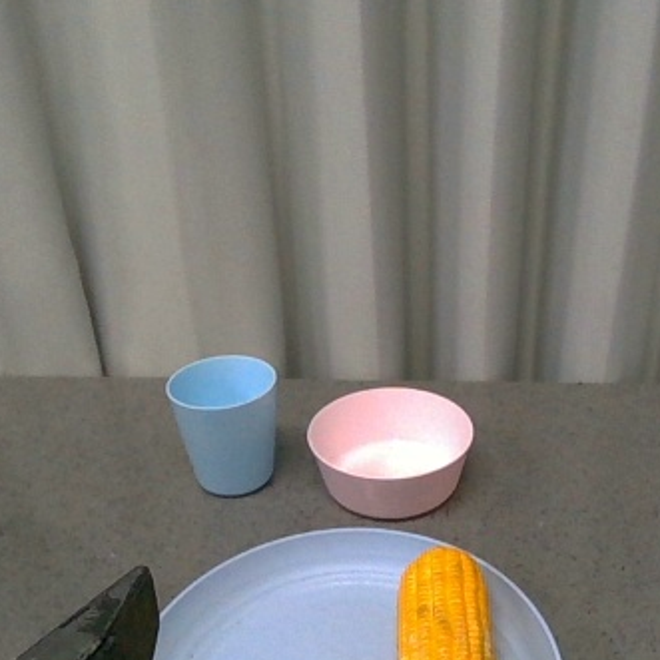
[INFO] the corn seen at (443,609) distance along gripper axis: 22.8 cm
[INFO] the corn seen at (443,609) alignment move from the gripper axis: right by 1.3 cm, down by 22.6 cm
